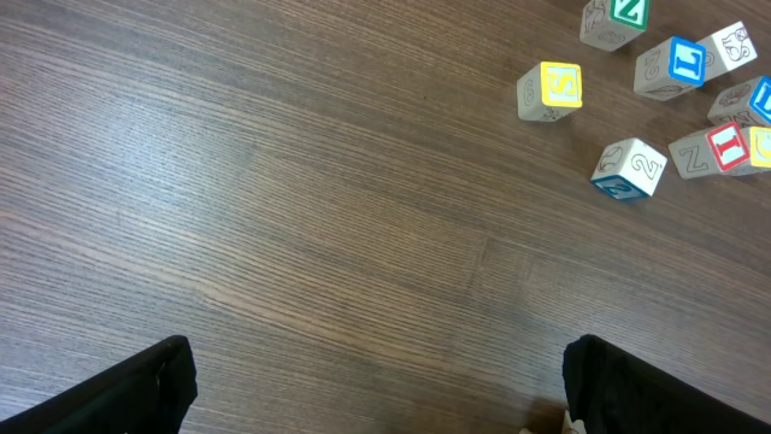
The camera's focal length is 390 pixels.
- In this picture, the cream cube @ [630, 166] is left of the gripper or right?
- Right
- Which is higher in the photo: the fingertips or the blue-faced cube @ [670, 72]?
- The blue-faced cube @ [670, 72]
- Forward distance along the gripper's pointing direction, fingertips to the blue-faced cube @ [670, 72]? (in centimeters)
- About 21.9 centimeters
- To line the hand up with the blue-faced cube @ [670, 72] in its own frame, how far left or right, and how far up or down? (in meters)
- Right by 0.199 meters; up by 0.044 meters
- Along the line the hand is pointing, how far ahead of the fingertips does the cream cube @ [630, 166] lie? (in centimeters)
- About 17.8 centimeters
